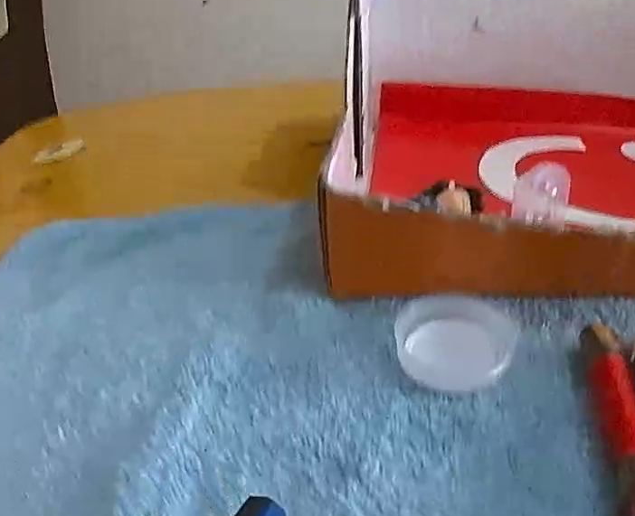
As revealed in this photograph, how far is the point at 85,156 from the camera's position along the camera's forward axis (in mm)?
409

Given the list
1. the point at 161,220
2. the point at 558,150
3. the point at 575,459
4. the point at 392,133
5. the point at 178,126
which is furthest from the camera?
the point at 178,126

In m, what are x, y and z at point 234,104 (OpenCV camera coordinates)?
(-0.076, -0.132, 0.467)

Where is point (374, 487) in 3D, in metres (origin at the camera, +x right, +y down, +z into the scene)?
(0.014, 0.061, 0.139)

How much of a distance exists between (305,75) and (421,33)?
3.611 ft

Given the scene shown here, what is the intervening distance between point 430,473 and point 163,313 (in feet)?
0.41

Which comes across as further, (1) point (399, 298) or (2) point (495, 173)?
(2) point (495, 173)

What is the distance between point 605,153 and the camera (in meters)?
0.32

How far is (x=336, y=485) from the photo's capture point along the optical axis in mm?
141

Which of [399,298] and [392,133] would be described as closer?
[399,298]

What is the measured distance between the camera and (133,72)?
1.45 m

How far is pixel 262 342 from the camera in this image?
0.19m

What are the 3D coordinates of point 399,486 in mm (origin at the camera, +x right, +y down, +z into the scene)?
(20, 61, 138)

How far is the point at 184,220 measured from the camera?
27.4 cm

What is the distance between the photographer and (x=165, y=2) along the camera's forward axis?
1.33 metres

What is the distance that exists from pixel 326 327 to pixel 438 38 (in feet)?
0.75

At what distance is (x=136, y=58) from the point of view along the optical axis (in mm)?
1421

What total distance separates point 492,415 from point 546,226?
62mm

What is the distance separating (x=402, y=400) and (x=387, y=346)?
25 millimetres

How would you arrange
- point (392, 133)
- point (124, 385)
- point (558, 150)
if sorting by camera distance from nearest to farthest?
point (124, 385) < point (558, 150) < point (392, 133)

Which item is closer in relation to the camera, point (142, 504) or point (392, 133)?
point (142, 504)

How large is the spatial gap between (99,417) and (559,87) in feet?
1.09

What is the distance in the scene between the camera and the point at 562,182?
0.654 feet
